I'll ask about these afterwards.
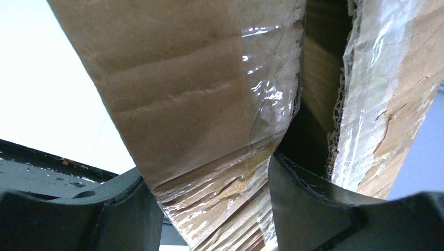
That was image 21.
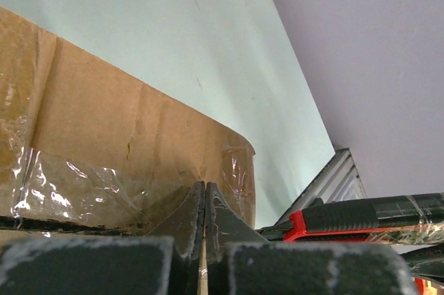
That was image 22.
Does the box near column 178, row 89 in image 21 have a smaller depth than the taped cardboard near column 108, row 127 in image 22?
Yes.

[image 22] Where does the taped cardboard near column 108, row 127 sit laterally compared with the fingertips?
Left: 1.5in.

